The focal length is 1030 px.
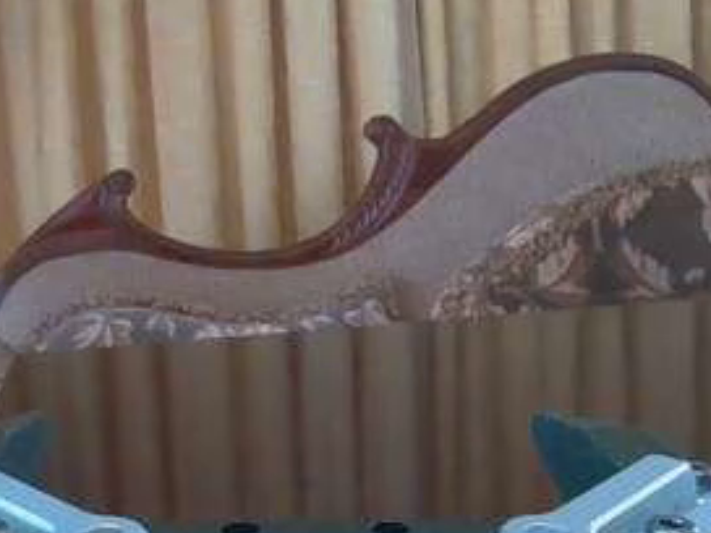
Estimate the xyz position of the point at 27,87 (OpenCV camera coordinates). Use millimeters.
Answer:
(-830, -453, 2512)

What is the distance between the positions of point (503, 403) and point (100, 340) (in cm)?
117.1

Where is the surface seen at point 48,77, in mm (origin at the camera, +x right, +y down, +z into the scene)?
(-773, -477, 2502)

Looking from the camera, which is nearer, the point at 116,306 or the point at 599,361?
the point at 599,361

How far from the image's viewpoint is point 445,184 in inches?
87.58

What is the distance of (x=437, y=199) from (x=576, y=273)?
1.170 ft

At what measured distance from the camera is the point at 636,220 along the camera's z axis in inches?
79.46

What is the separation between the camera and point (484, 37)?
280.4 centimetres

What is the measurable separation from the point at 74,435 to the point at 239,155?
199.8 cm

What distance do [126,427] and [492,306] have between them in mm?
1300

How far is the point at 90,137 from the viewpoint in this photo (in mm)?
2570

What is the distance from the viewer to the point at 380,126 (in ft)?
7.05

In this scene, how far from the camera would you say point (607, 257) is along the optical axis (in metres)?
2.01

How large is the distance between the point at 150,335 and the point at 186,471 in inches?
48.73

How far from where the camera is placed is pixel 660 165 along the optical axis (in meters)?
2.06

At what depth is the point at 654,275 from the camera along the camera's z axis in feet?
6.59

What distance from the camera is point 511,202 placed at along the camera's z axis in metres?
2.17

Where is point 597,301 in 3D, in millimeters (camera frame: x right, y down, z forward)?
(446, 62, 1997)

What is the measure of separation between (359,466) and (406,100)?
2.11 meters
